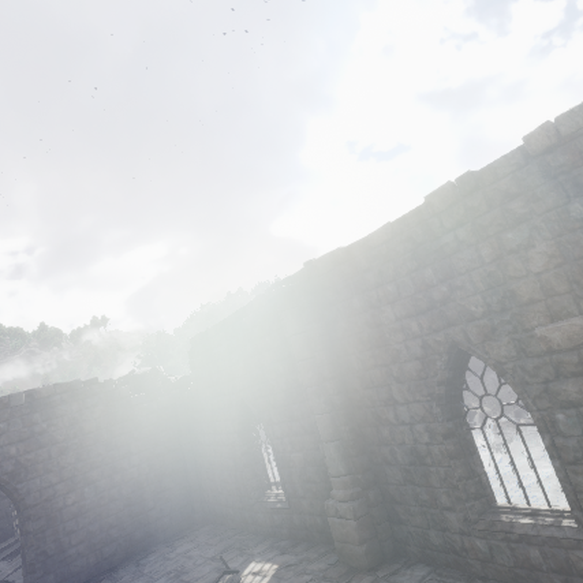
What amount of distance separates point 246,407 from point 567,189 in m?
11.5

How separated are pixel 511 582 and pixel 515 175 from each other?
716cm

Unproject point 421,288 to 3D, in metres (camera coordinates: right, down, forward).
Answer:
(2.64, -0.09, 8.98)

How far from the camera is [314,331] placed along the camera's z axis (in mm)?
11147

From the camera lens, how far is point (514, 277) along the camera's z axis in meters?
7.50

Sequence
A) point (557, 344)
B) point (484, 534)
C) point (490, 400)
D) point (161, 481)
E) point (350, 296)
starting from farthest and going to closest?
point (490, 400), point (161, 481), point (350, 296), point (484, 534), point (557, 344)

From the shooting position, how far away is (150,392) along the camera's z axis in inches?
856

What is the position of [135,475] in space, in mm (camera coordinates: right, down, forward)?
(-5917, 6887, 17543)

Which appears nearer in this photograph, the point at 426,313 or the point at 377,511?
the point at 426,313

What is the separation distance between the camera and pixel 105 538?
16505 millimetres

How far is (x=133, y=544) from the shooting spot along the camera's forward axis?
16.9 m

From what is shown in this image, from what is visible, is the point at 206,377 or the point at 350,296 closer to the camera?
the point at 350,296

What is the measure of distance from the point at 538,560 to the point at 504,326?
12.8 feet

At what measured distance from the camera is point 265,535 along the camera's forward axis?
15003 millimetres

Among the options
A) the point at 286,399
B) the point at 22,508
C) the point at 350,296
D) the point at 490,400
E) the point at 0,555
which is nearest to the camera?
the point at 350,296

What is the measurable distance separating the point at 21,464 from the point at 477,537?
1435 centimetres

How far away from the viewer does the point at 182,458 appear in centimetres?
1870

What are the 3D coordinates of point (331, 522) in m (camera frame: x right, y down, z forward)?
(0.93, 5.36, 11.09)

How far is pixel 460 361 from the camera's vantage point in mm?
8757

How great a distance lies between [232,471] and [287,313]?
757cm

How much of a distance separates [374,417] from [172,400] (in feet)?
36.1

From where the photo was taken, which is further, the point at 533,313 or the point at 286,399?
the point at 286,399

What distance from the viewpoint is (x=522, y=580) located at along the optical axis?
8.33 metres
